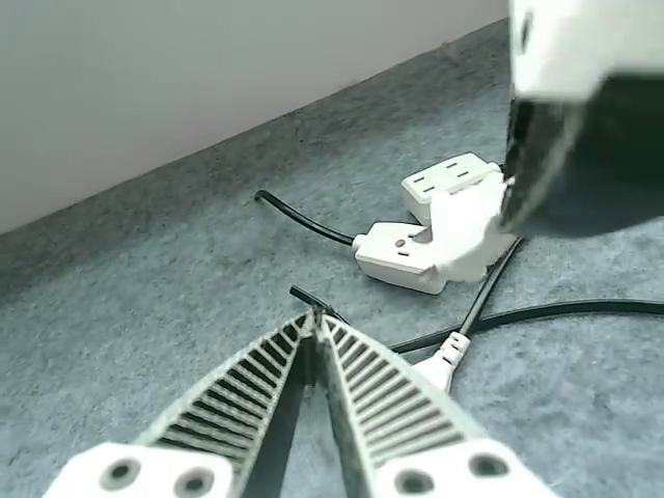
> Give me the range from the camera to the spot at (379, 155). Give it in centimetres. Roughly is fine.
34 cm
